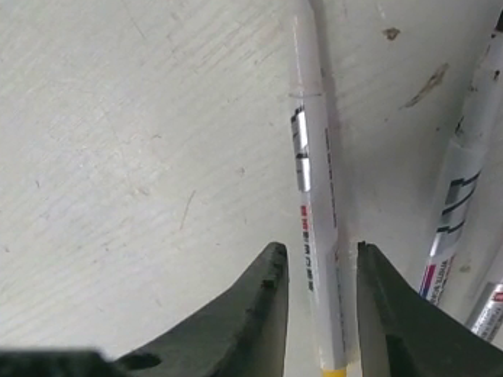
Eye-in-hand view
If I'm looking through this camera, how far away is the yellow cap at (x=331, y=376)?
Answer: 192 mm
